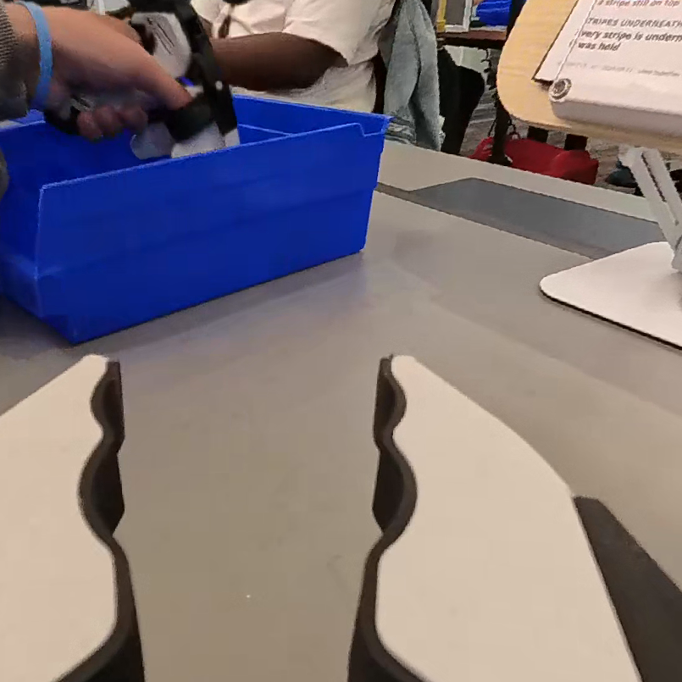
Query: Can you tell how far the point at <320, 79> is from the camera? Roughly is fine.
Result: 55 in.
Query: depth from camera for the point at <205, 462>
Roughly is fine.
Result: 12 in.
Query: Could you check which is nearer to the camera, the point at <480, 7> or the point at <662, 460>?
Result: The point at <662, 460>.
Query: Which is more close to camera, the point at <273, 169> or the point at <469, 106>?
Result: The point at <273, 169>.
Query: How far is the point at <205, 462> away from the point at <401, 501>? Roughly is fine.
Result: 9 in.
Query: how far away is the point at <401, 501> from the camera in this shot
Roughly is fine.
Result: 4 in.
